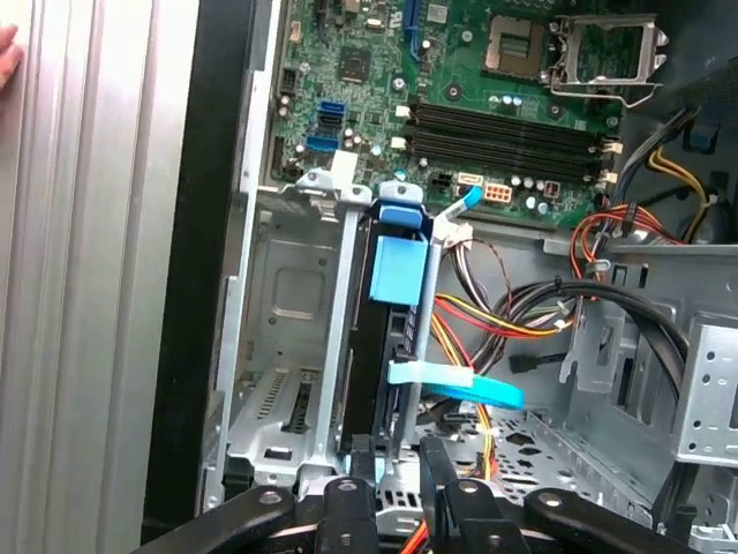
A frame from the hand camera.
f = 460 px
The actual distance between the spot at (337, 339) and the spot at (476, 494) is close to 96mm.
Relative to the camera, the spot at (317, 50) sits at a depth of 316mm.
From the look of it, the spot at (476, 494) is 109mm from the camera.
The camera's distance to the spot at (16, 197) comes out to 328mm.
